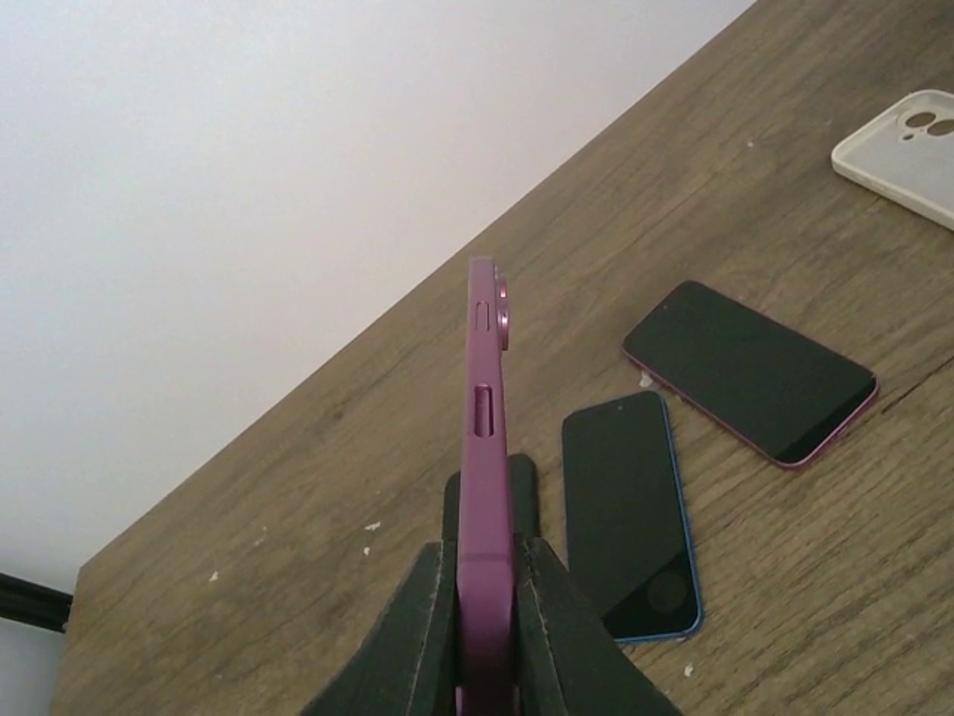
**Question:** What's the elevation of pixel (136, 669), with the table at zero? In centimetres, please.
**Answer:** 0.0

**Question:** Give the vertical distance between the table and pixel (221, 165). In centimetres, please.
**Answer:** 20.9

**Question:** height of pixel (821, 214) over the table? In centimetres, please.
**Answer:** 0.0

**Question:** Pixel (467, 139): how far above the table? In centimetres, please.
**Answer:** 8.5

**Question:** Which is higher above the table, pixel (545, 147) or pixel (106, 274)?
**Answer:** pixel (106, 274)

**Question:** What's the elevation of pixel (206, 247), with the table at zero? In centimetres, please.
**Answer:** 16.8

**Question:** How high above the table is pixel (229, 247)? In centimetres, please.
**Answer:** 15.5

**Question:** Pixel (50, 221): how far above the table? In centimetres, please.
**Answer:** 26.3

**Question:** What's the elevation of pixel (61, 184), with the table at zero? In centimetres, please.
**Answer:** 27.6

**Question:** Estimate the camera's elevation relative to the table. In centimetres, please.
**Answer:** 31.5

